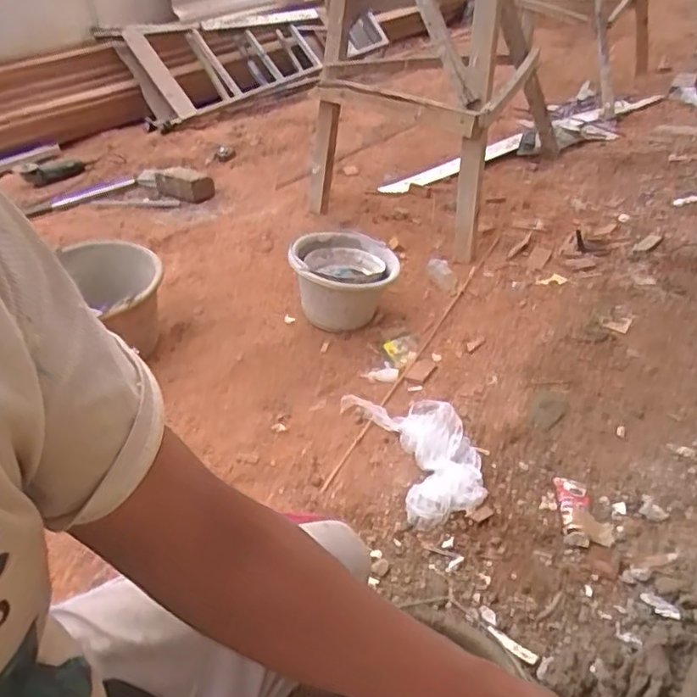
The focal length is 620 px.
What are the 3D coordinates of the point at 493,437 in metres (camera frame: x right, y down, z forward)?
(0.271, 0.168, 1.159)

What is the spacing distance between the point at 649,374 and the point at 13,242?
1294 mm

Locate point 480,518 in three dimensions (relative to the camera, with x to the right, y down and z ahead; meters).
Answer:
(0.214, 0.276, 1.003)

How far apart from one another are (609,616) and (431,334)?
0.808 metres

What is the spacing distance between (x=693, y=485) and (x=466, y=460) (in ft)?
1.219

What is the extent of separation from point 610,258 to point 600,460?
789 millimetres

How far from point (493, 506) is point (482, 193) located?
1671 mm

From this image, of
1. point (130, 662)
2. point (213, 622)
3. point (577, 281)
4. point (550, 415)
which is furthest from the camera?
point (577, 281)

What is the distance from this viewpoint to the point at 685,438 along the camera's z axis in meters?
1.129

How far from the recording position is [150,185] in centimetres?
230.1

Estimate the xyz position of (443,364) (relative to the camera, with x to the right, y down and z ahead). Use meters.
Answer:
(0.214, 0.035, 1.384)

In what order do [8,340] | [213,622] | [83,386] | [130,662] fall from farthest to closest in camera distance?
1. [130,662]
2. [213,622]
3. [83,386]
4. [8,340]

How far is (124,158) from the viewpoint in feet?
8.549

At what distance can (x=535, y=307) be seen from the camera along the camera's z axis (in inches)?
58.24

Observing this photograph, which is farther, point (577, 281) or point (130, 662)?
point (577, 281)

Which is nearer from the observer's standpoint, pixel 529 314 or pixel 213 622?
pixel 213 622

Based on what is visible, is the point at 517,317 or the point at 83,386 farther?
the point at 517,317

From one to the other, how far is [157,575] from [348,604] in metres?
0.128

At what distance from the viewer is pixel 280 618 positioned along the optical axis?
0.394 metres

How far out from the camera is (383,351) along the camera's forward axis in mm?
1436

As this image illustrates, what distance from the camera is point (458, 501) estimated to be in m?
1.009

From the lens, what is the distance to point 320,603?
1.323 feet

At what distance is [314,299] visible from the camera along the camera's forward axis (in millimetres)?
1411
